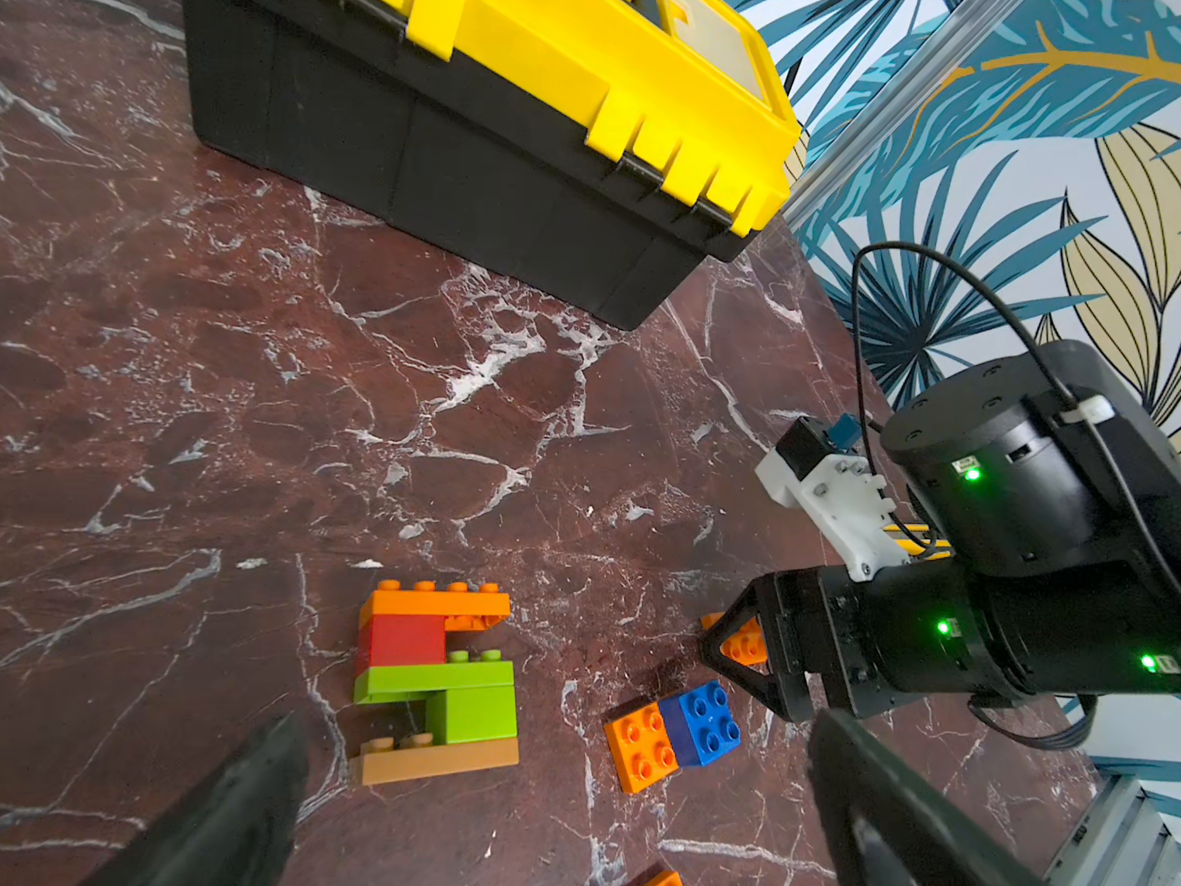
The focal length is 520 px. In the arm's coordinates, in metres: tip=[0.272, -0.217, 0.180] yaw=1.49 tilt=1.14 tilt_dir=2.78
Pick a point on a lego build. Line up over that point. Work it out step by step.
Lego build: pixel (438, 676)
Going straight down, the gripper lands at: (366, 778)
Offset right in the image ≈ 0.022 m
Offset up in the image ≈ 0.035 m
Image right, in the arm's axes = (cos(yaw), sin(yaw)) = (cos(1.49), sin(1.49)) = (0.081, 0.997)
Image up, in the arm's axes = (-sin(yaw), cos(yaw)) = (-0.997, 0.081)
Move = offset right × image right + offset up × image up = 0.022 × (0.081, 0.997) + 0.035 × (-0.997, 0.081) = (-0.033, 0.025) m
Goal = tip + move = (0.272, -0.217) + (-0.033, 0.025) = (0.239, -0.192) m
Distance to move = √((-0.033)² + 0.025²) = 0.041 m
Lined up to begin with (within 0.02 m)? 0.041 ≥ 0.02, so no
